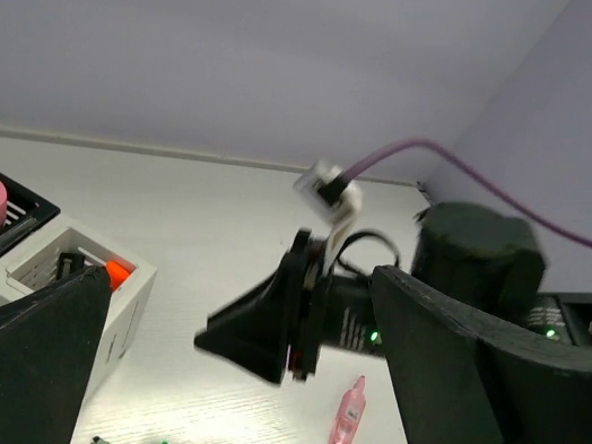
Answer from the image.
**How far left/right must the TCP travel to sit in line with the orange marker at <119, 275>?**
11.5 cm to the left

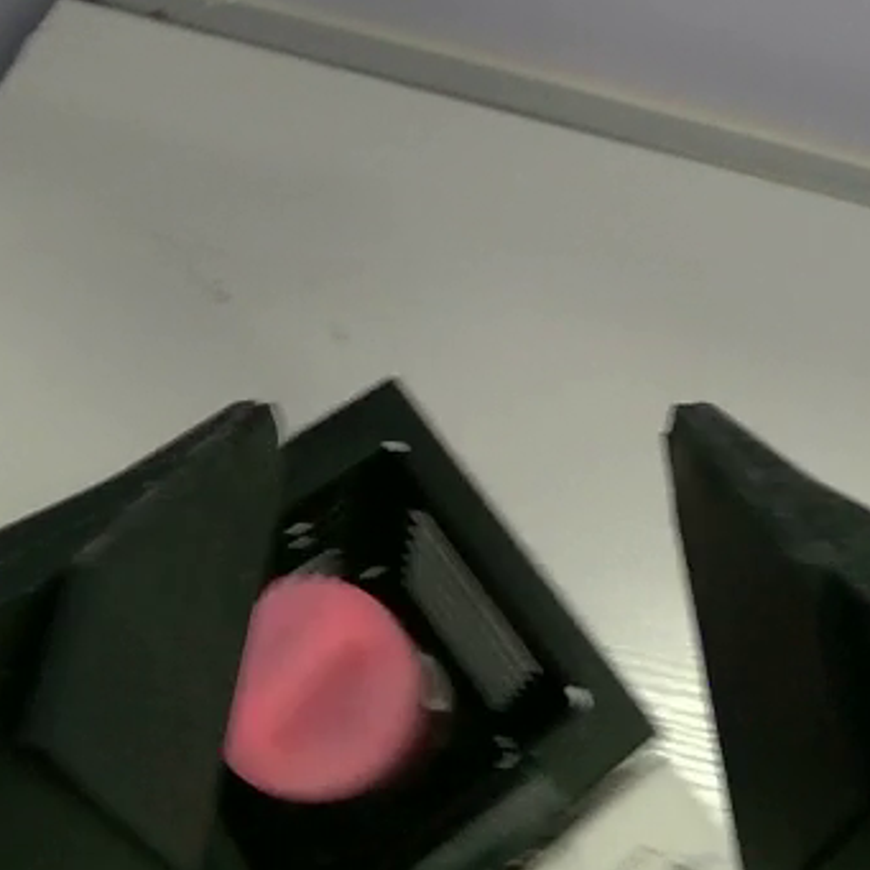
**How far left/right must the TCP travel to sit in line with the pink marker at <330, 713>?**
2.9 cm to the left

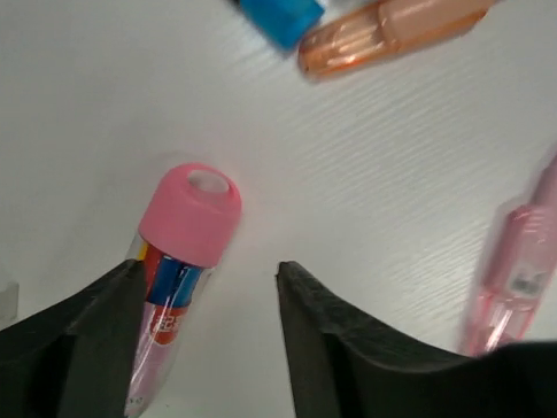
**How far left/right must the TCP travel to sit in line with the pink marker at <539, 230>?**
14.9 cm to the right

